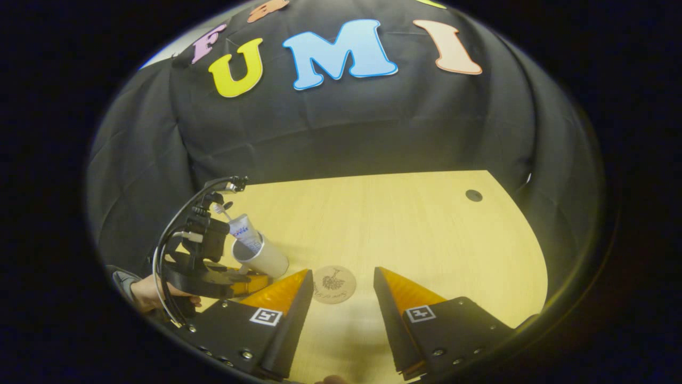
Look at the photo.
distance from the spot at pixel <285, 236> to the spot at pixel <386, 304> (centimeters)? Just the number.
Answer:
36.1
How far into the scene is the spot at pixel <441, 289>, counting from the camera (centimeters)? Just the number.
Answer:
22.6
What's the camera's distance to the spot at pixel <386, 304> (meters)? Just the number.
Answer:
0.098
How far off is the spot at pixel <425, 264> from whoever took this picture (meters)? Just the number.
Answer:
0.281
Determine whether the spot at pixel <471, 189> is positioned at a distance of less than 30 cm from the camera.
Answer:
no
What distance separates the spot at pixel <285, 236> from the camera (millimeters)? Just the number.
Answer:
412
